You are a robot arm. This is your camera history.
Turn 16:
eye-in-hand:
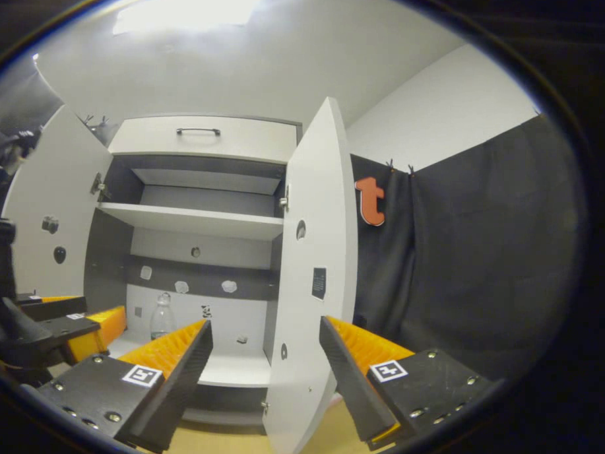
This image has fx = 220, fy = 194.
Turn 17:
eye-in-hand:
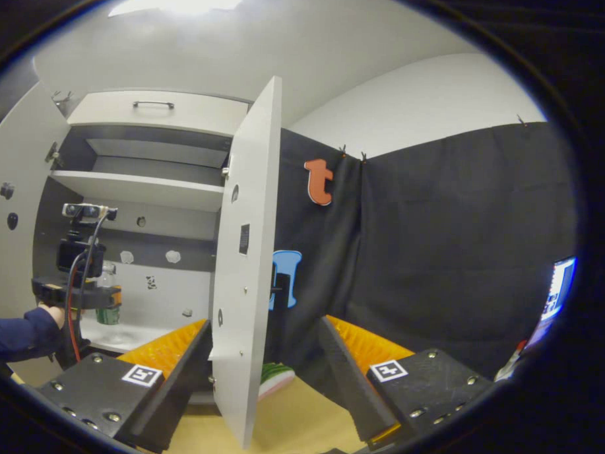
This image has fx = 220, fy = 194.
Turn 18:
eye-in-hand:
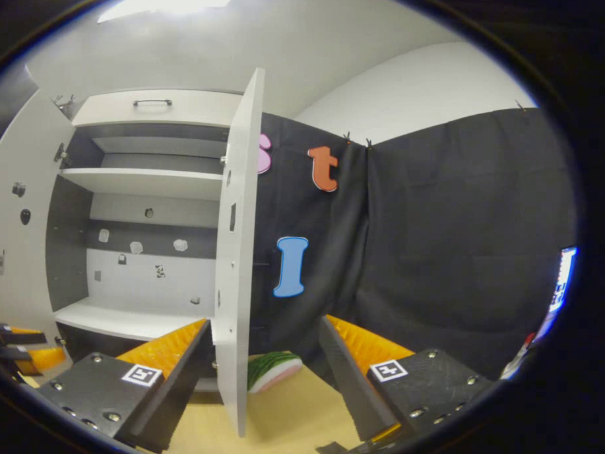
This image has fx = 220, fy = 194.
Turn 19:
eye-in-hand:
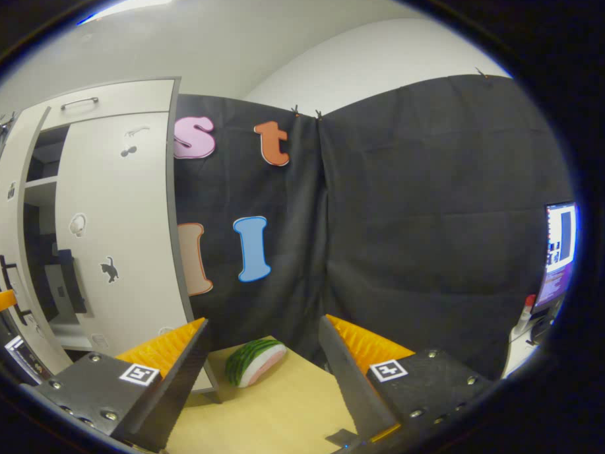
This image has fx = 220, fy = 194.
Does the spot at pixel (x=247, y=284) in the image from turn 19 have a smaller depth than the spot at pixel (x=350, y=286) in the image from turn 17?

yes

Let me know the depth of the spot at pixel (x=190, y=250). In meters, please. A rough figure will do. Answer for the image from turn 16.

0.62 m

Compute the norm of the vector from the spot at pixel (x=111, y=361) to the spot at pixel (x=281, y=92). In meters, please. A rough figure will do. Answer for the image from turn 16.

2.19 m

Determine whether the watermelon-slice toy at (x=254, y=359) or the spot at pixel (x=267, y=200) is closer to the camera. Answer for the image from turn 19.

the watermelon-slice toy at (x=254, y=359)

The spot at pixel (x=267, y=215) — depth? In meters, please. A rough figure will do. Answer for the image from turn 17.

0.21 m

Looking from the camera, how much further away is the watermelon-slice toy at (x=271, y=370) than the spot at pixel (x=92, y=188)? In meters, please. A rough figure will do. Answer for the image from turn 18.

0.23 m

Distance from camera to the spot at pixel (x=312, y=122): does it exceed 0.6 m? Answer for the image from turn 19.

yes

